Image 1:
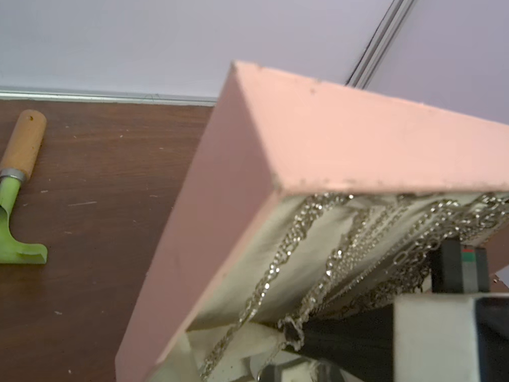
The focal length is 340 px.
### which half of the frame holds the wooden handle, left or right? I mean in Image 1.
left

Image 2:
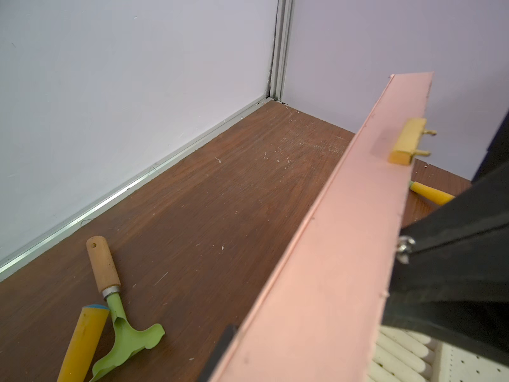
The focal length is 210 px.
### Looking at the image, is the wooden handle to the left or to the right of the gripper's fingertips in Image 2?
left

